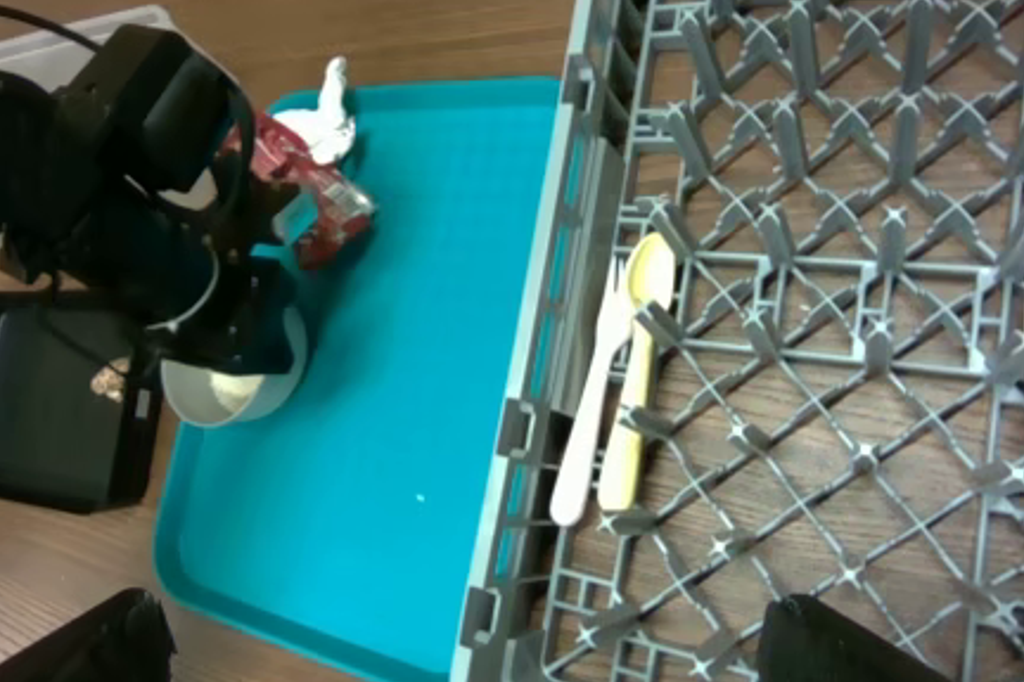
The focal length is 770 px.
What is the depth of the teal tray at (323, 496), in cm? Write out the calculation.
Physical size ≈ 41.6 cm
Edges: (295, 649), (399, 86)
Size in pixels = √((399 − 295)² + (649 − 86)²) = 573 px
Depth = focal length × physical size ÷ size in pixels = 770 × 41.6 ÷ 573 = 55.9 cm
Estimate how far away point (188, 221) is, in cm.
42.3
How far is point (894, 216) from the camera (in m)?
0.36
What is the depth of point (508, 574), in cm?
40.2
